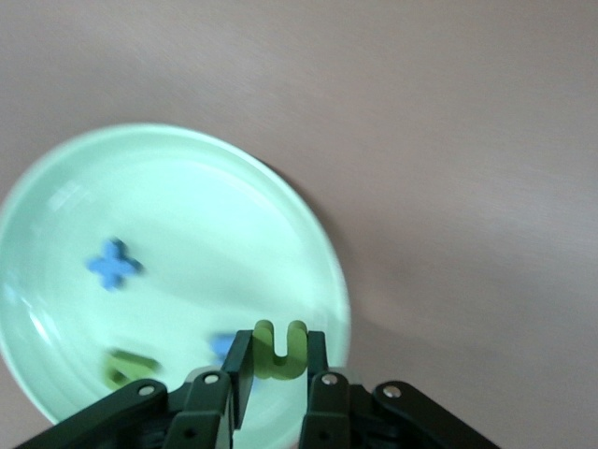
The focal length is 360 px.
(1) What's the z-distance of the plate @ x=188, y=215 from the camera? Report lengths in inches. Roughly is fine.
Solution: 8 in
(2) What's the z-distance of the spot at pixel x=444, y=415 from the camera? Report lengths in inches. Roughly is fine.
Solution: 4 in
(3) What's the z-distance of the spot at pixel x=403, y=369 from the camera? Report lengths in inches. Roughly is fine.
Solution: 8 in
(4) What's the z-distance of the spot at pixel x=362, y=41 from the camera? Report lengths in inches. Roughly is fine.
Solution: 7 in
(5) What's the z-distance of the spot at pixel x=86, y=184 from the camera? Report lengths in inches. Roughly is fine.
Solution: 8 in
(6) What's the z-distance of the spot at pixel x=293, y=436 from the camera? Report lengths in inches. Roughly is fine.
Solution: 8 in
